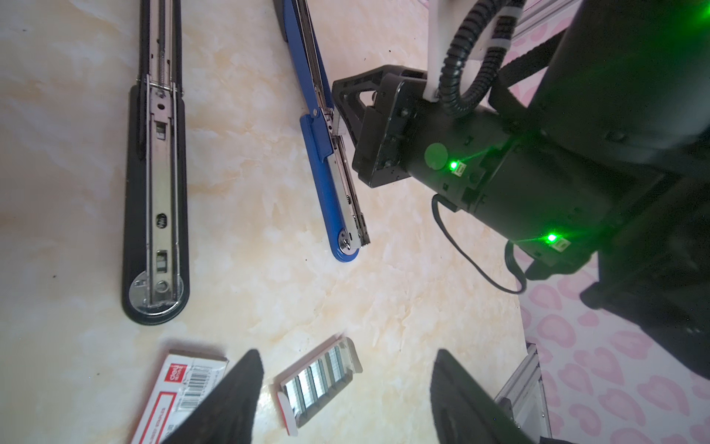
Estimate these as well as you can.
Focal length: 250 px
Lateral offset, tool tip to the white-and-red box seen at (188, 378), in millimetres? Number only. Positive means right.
-104

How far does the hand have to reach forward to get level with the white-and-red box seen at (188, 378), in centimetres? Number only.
4.4

